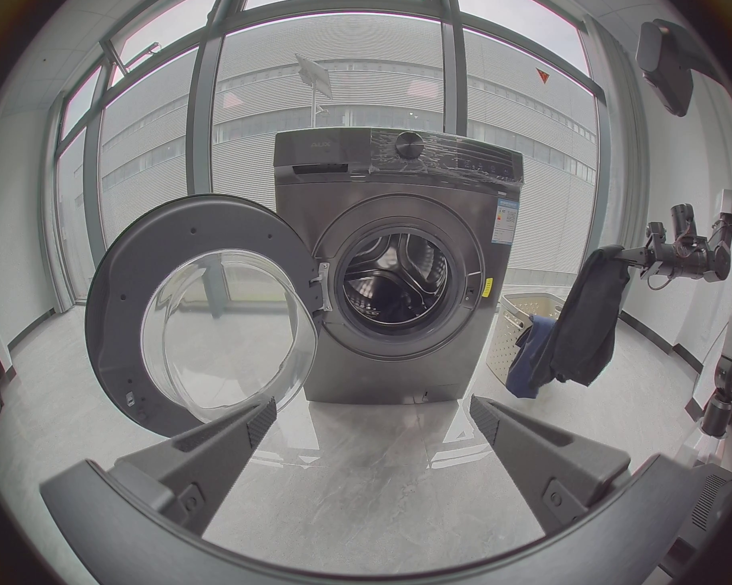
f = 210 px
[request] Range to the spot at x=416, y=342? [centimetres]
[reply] Approx. 58.3 cm.
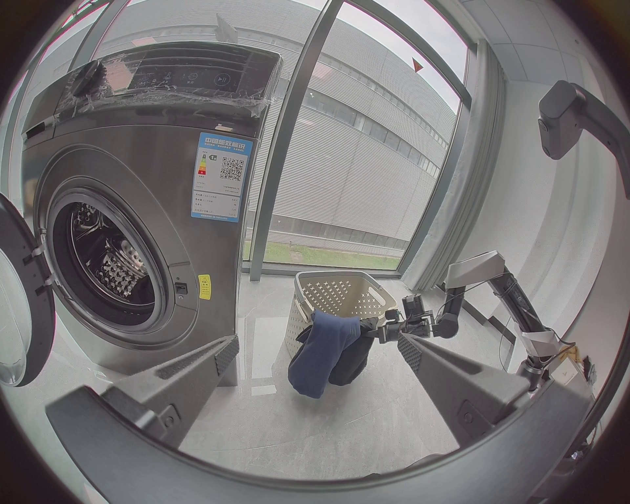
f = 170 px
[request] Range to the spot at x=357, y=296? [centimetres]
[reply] Approx. 79.8 cm.
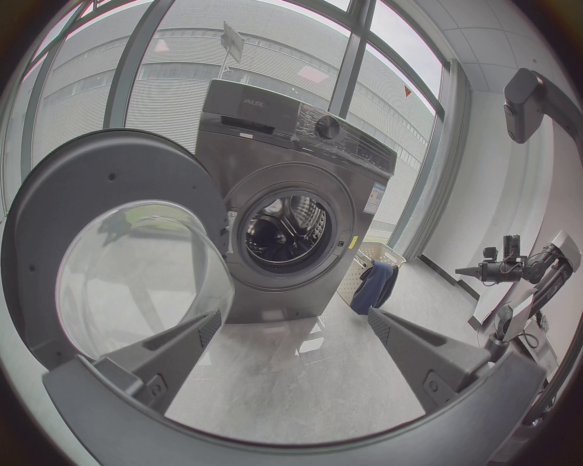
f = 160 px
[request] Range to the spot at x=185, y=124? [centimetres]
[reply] Approx. 74.3 cm.
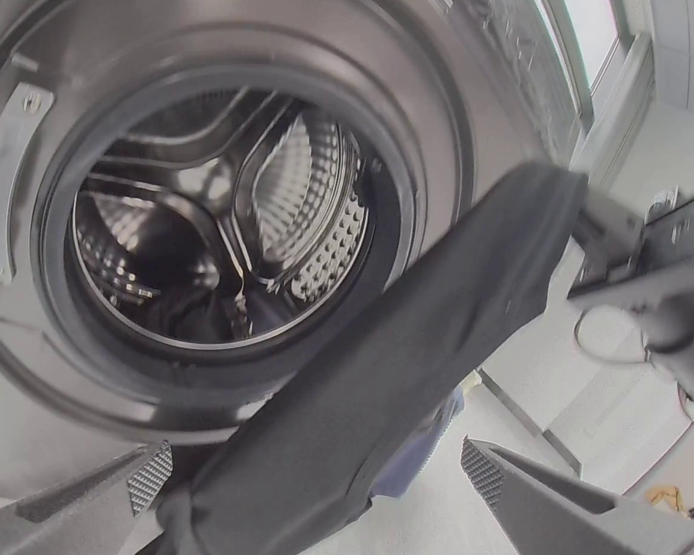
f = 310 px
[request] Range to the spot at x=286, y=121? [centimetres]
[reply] Approx. 46.0 cm.
